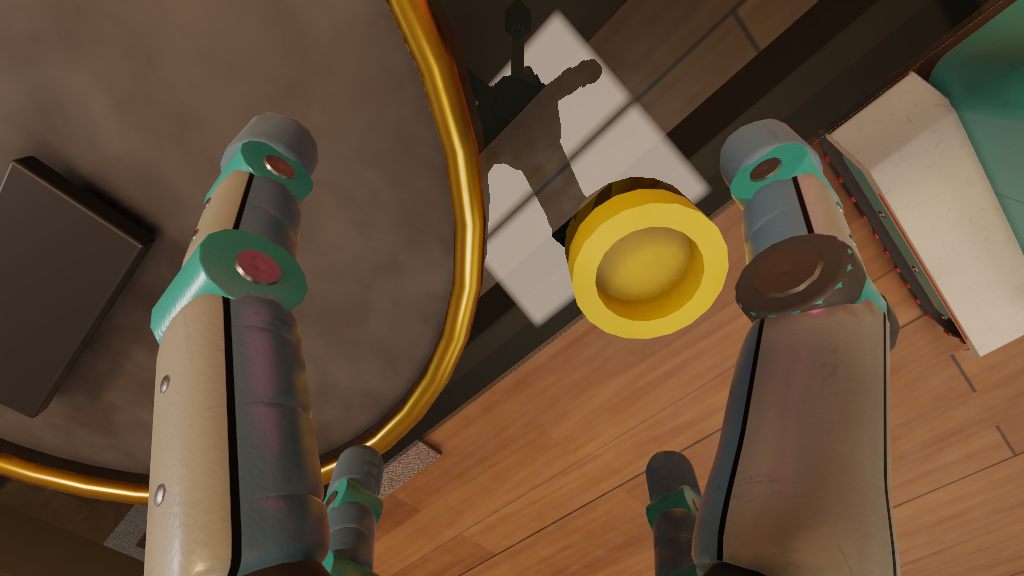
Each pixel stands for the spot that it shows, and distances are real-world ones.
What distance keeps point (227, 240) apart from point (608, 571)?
4.717ft

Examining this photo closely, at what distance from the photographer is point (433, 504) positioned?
42.71 inches

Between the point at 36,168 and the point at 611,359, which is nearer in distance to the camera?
the point at 36,168

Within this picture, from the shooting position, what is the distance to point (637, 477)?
3.367 ft

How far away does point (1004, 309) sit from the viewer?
636 mm

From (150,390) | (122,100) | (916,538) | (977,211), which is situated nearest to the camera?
(122,100)

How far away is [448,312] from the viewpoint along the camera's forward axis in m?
0.242

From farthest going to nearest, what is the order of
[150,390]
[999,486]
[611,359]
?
[999,486] → [611,359] → [150,390]

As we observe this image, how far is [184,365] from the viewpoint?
0.050 metres

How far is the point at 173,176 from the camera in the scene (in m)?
0.220

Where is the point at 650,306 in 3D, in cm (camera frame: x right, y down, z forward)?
(8.0, 1.1, 25.5)

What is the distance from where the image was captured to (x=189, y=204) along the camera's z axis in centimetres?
22.7

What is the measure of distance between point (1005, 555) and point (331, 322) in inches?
70.88

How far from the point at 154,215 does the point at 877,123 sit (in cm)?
72.1

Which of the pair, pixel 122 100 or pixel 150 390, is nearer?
pixel 122 100

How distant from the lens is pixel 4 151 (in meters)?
0.214

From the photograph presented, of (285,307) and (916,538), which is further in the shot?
(916,538)

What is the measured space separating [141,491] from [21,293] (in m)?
0.174

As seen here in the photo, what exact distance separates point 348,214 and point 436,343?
3.47 inches

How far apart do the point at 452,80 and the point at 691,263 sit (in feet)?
0.511

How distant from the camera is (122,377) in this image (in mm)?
286

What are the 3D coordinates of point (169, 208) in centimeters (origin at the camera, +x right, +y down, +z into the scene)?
(-17.6, -4.1, 22.8)

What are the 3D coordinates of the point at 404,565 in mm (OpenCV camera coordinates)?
(-296, 764, 1220)
